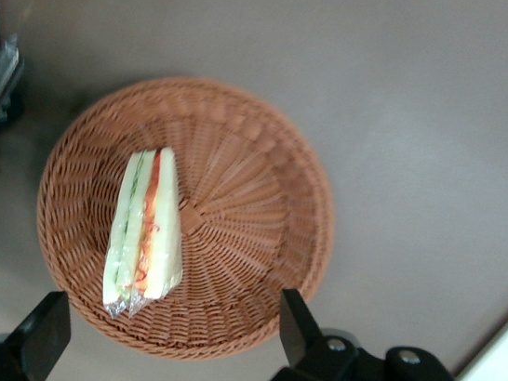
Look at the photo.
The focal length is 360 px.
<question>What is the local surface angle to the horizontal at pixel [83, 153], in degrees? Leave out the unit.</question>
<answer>61</answer>
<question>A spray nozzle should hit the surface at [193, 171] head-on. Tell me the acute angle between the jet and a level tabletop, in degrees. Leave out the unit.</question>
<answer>86</answer>
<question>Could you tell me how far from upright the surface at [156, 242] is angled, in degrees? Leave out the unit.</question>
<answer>44</answer>
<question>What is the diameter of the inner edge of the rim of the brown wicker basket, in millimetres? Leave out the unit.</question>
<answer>275</answer>
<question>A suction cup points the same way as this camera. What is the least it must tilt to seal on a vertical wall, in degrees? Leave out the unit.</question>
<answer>76</answer>
